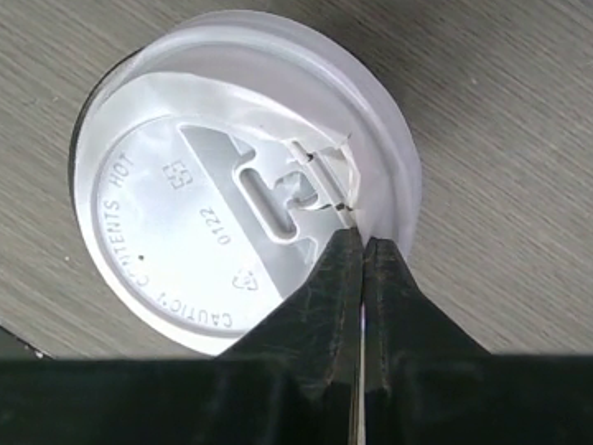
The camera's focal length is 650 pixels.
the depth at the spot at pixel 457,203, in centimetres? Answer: Close to 25.5 cm.
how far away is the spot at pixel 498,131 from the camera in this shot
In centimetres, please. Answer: It's about 23.8 cm away.
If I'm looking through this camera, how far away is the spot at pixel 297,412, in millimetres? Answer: 44 mm.
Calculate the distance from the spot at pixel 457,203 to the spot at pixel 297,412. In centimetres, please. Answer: I'd say 22.1 cm.
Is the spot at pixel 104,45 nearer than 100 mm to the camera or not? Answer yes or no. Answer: No.
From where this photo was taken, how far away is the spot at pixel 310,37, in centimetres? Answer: 13.9 cm.
